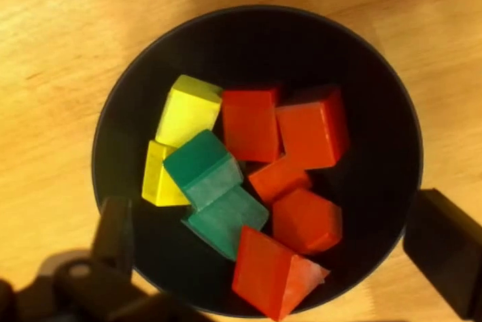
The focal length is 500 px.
Prompt: Starting your eye at the red block near (311,115) in the image and moving it to the yellow block near (193,103), does your gaze move left or right?
A: right B: left
Response: B: left

Prompt: Should a gripper that must stay clear of the red block near (311,115) avoid moving left from the green block near (235,210), as seen by the camera?
A: no B: yes
Response: A: no

